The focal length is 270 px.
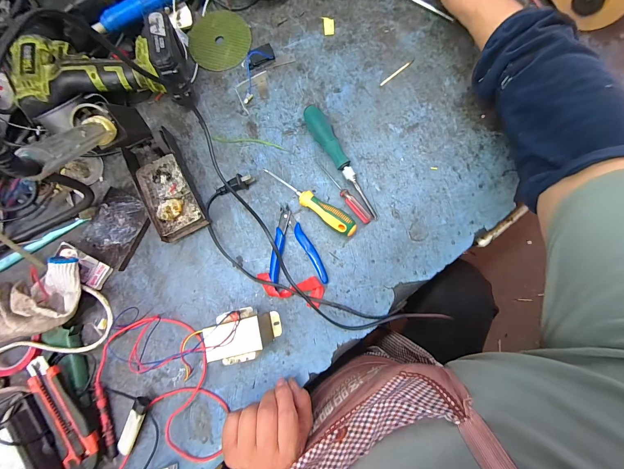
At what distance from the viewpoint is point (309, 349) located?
0.361 metres

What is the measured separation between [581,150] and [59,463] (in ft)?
2.220

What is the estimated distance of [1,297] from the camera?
33.4 centimetres

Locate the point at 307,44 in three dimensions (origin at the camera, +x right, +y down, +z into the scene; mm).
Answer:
(-7, -306, 433)

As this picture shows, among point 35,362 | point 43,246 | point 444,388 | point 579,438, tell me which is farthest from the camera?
point 43,246

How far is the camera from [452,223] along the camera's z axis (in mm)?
369

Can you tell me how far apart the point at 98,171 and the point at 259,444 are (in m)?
0.451

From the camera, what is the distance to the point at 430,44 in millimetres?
415

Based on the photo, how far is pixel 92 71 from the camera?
14.33 inches

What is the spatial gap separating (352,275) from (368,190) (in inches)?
4.89

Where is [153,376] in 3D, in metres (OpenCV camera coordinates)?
(-0.221, 0.198, 0.374)

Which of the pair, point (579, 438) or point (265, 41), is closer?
point (579, 438)

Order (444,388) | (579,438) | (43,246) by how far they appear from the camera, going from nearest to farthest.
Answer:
(579,438)
(444,388)
(43,246)

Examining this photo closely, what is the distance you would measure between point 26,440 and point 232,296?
0.285m

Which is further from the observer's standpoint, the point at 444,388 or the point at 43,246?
the point at 43,246

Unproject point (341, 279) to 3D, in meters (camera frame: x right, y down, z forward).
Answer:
(0.041, 0.062, 0.371)

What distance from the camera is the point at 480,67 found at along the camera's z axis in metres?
0.343

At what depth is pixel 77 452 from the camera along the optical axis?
33.5 centimetres

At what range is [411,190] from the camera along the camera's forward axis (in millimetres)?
382

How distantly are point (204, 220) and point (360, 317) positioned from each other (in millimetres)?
261

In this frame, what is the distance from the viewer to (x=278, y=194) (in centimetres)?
39.8

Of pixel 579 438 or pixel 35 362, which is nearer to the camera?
pixel 579 438

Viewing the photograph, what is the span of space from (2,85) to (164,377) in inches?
18.83
